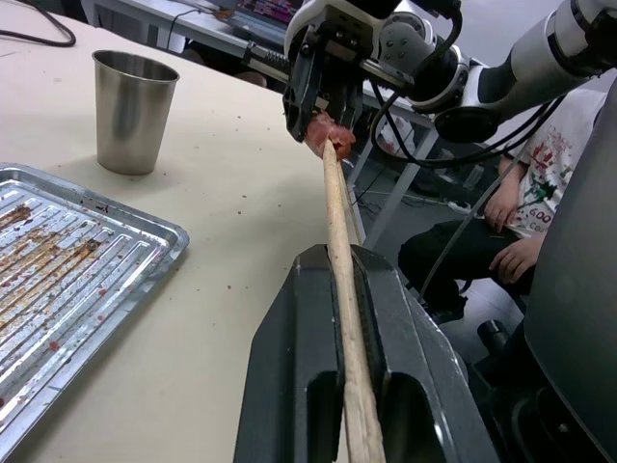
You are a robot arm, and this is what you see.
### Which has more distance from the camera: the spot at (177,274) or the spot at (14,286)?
the spot at (177,274)

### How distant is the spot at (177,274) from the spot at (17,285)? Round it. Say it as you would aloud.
eight centimetres

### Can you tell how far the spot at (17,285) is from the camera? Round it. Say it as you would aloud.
nineteen centimetres

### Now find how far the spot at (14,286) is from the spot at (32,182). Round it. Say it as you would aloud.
ten centimetres

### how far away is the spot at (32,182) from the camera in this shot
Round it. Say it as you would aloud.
twenty-six centimetres

